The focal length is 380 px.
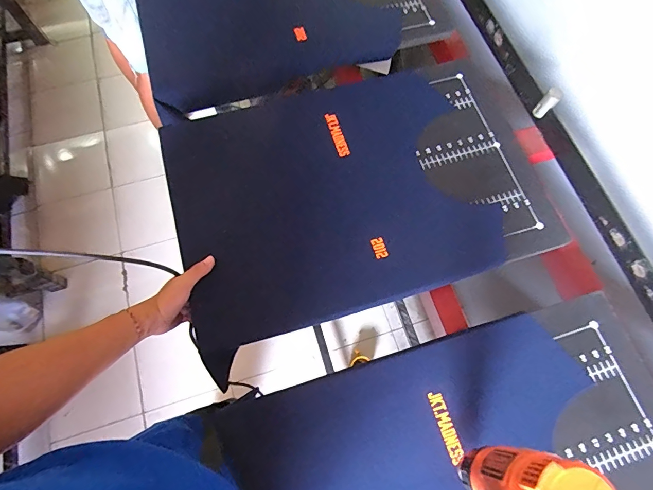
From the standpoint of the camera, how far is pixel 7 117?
1.79 metres

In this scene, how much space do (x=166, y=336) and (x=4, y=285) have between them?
1.937 ft

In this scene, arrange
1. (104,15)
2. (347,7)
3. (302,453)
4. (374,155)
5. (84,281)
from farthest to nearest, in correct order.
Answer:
(84,281) > (104,15) > (347,7) > (374,155) > (302,453)

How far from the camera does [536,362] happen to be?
1.762ft

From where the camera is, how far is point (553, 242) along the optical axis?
1.974 feet

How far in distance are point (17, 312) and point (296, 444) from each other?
1.52 m

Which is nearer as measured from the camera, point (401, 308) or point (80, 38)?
point (401, 308)

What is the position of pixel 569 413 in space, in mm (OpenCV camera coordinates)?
(332, 230, 513)

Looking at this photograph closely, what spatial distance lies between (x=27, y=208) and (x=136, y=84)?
85.4cm

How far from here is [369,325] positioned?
1.41 m

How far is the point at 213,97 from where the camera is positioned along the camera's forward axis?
0.75m

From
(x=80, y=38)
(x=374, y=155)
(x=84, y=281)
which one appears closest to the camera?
(x=374, y=155)

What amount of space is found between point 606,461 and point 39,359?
0.70 metres

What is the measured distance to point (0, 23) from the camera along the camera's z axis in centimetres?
203.0

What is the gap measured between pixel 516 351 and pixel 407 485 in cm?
23.8

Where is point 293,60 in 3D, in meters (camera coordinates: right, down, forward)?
(-0.070, -0.389, 0.795)

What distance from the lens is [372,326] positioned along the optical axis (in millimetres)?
1412

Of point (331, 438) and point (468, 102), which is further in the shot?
point (468, 102)

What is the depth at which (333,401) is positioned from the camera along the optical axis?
0.51 m

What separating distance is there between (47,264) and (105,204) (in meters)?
0.38

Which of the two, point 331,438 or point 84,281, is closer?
point 331,438

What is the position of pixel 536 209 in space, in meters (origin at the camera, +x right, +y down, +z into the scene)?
(0.348, -0.058, 0.620)

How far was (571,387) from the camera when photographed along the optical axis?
523 millimetres
